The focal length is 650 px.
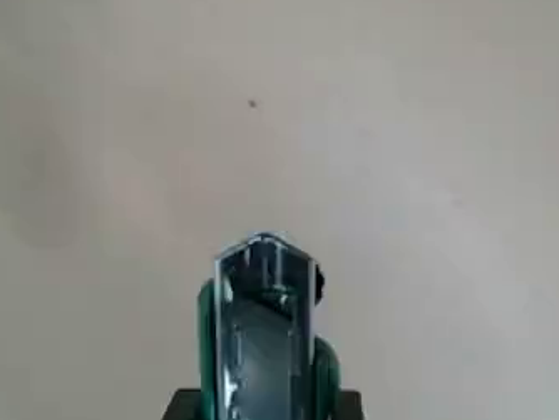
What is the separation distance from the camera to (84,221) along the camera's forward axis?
368 millimetres

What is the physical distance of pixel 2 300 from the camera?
37.9 centimetres

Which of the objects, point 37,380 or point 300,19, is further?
point 37,380

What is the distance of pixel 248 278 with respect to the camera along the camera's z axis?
0.14m

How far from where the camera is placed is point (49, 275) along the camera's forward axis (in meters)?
0.38

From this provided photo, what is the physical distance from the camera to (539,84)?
0.38 m

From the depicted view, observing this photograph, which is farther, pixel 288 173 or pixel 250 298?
pixel 288 173

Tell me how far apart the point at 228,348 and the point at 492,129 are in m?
0.29

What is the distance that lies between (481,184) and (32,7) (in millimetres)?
269

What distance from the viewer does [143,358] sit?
16.02 inches

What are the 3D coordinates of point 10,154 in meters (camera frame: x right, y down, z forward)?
(-0.142, -0.029, 0.348)

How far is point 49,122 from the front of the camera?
345mm

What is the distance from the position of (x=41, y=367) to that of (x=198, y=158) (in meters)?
0.16

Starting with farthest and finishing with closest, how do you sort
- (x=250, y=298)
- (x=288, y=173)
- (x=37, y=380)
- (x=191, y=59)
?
1. (x=37, y=380)
2. (x=288, y=173)
3. (x=191, y=59)
4. (x=250, y=298)

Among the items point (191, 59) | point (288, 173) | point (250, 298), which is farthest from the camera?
point (288, 173)

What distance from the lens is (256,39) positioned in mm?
343

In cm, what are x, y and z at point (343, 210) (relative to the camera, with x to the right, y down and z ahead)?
(3.9, 0.0, 38.8)

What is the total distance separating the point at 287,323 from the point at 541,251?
1.068 feet

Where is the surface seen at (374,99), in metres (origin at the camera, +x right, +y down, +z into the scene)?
(0.054, -0.062, 0.365)

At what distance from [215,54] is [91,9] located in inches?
2.55

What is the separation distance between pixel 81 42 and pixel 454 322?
287mm

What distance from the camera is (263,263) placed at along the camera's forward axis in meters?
0.14
